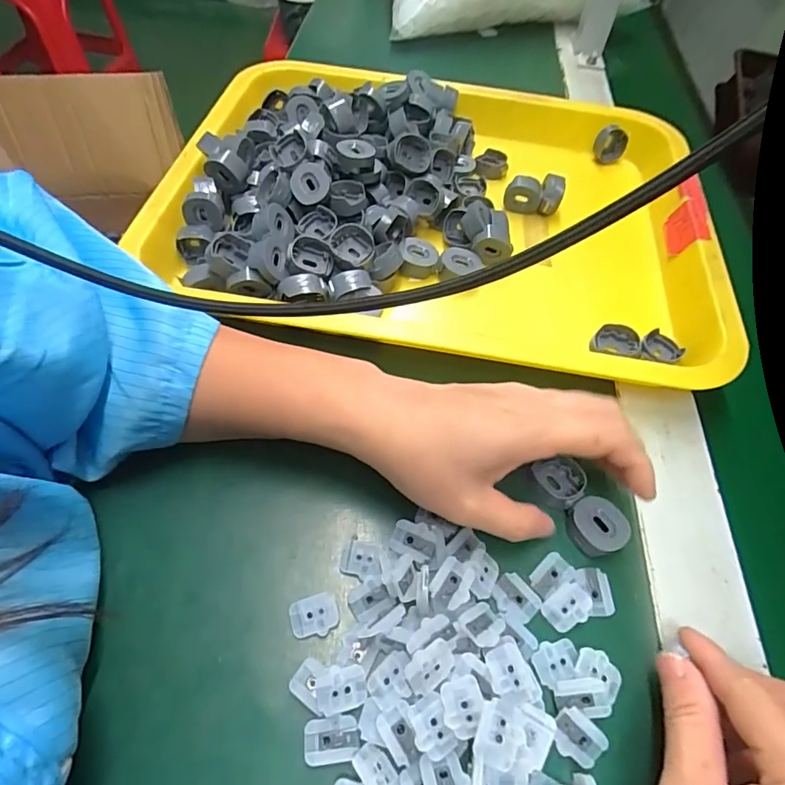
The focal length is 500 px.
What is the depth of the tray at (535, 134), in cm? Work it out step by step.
Edges: (121, 236), (748, 340)
Real span ≈ 47.2 cm
Span in the image = sqrt((748 - 121)^2 + (340 - 236)^2) = 636 px
Depth = focal length * real span / span in the image = 500 * 47.2 / 636 = 37.1 cm
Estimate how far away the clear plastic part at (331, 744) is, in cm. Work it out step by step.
Edges: (303, 740), (360, 740)
Real span ≈ 2.3 cm
Span in the image = 360 - 303 = 57 px
Depth = focal length * real span / span in the image = 500 * 2.3 / 57 = 20.2 cm
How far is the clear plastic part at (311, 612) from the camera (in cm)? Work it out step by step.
Edges: (289, 615), (339, 615)
Real span ≈ 2.3 cm
Span in the image = 339 - 289 = 50 px
Depth = focal length * real span / span in the image = 500 * 2.3 / 50 = 23.0 cm
